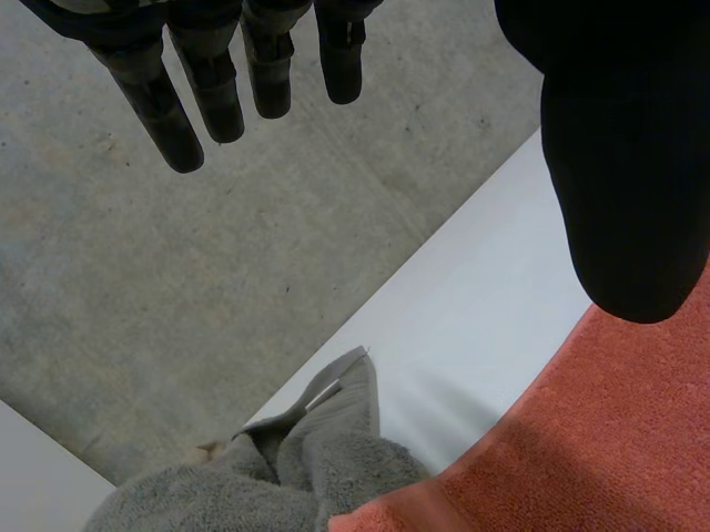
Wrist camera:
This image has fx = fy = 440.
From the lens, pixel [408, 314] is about 52.2 cm away.
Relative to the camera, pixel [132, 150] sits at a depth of 57.9 cm.
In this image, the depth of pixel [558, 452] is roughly 23.8 cm.
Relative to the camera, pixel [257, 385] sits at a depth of 64.7 cm.
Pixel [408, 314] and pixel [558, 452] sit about 29.2 cm from each other.
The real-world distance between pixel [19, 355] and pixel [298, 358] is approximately 36.5 cm.
